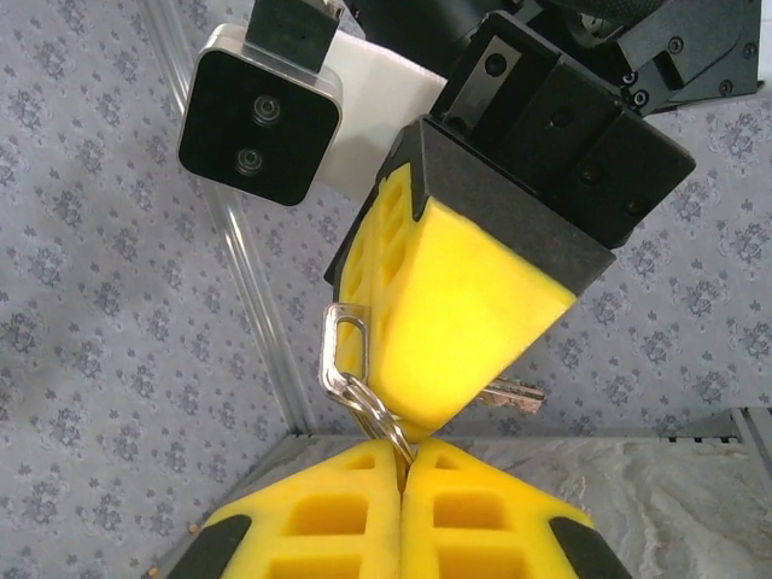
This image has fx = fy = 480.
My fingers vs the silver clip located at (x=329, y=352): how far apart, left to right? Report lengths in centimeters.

The lateral offset of the silver clip located at (x=329, y=352) from the gripper fingertips is 1.3 cm left.

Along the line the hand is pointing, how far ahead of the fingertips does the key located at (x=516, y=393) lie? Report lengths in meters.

Along the gripper's pointing direction, the key located at (x=516, y=393) lies ahead of the fingertips by 0.013 m.

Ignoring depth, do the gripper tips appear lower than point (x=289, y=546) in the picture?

No.

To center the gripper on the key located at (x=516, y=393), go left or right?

With respect to the fingers, the key located at (x=516, y=393) is located on the right.

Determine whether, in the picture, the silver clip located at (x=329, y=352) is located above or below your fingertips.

The silver clip located at (x=329, y=352) appears above the fingertips in the picture.

